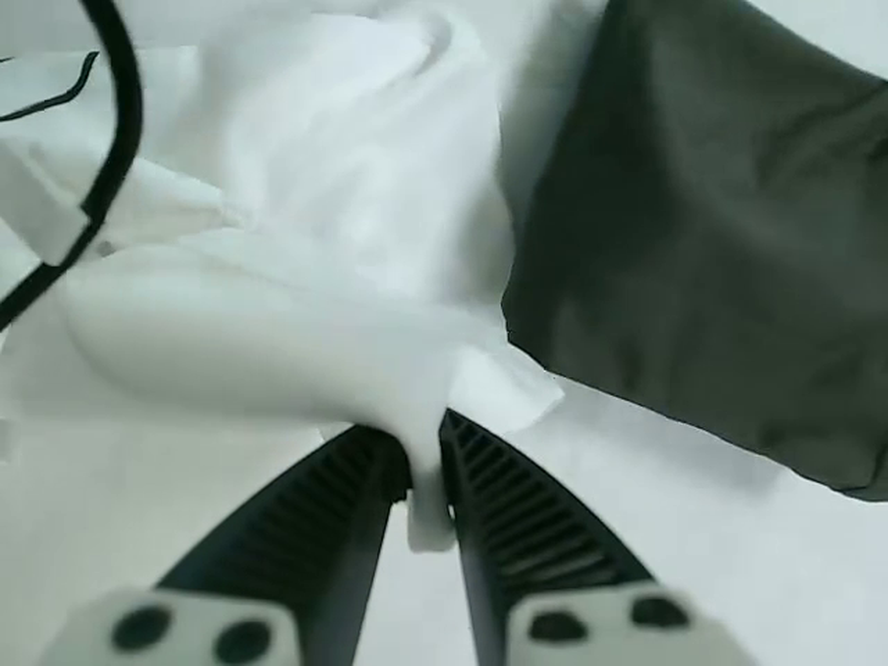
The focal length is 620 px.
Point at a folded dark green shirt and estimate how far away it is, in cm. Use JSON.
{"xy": [708, 236], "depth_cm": 19.9}
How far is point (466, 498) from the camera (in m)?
0.10
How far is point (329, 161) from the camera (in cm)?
22.1
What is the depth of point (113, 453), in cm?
20.7
